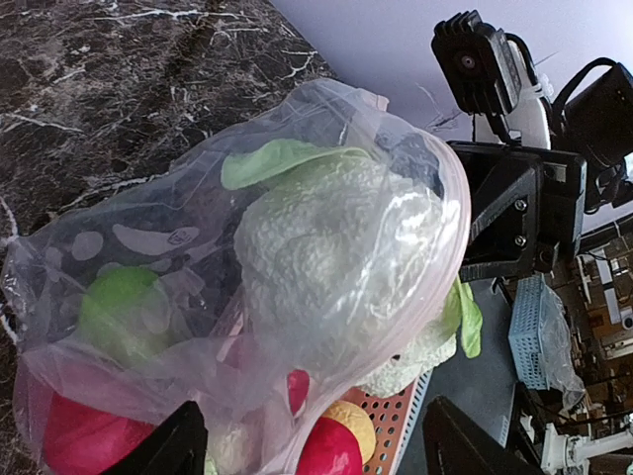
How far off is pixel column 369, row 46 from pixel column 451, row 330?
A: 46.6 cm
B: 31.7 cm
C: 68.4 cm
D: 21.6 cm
C
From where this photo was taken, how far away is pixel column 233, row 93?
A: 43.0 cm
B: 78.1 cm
A
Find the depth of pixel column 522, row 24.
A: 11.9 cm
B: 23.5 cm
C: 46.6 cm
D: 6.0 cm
C
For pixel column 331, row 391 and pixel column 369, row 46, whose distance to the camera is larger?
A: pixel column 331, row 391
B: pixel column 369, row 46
B
